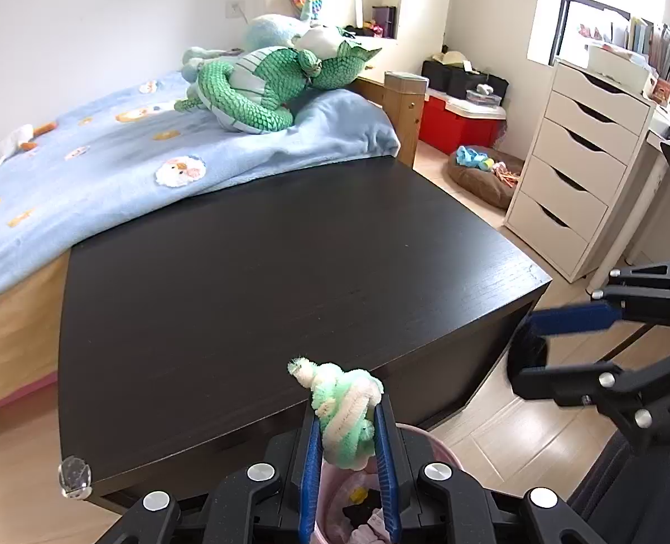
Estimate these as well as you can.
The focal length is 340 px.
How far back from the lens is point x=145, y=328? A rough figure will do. 0.31 meters
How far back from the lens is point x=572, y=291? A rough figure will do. 0.96 meters
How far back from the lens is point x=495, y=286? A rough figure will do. 0.37 meters
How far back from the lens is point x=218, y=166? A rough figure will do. 0.51 meters
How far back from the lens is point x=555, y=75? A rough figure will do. 0.78 meters
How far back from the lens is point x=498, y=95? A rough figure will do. 1.48 meters
